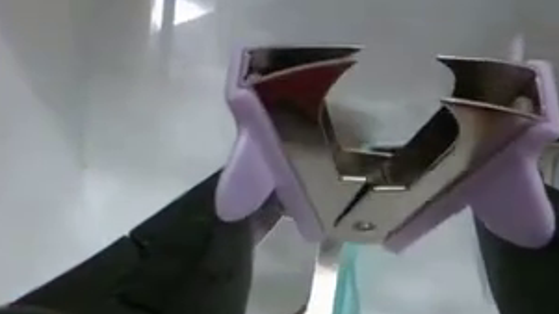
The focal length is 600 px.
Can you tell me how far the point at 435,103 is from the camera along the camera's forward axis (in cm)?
15.9

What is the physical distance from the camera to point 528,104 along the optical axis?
2.75 inches

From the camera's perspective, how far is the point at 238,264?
94 millimetres

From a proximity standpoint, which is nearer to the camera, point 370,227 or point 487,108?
point 487,108

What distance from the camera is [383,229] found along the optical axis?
0.090 meters

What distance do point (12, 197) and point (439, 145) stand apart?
0.114 metres

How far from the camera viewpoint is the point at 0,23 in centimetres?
12.8

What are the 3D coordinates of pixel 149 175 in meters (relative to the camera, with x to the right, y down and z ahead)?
(-0.038, 0.005, 0.180)

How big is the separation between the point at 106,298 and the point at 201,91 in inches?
4.31

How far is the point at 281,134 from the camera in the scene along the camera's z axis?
0.248 ft

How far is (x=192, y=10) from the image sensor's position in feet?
0.526

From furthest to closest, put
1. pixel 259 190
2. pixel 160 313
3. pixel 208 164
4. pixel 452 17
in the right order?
pixel 208 164 → pixel 452 17 → pixel 259 190 → pixel 160 313

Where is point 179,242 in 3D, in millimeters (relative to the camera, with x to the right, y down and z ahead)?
(-12, 10, 76)

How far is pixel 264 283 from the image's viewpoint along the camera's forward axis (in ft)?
0.613

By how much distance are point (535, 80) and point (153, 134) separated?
124 mm

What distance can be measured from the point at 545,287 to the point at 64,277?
0.197 feet
